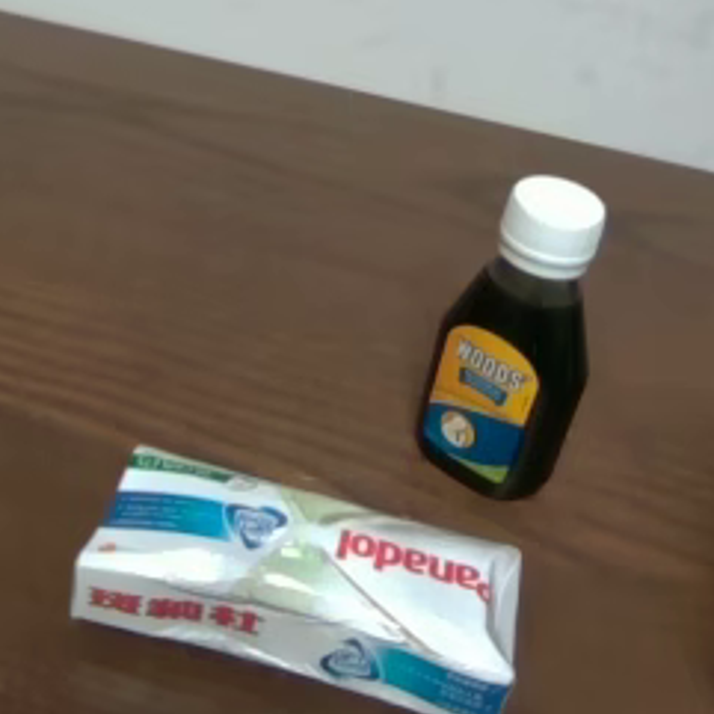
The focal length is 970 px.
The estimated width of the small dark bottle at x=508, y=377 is 46 mm.
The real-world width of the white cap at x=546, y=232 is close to 30 mm.
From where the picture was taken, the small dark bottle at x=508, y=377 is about 314 mm away.
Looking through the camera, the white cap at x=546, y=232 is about 290 mm away.
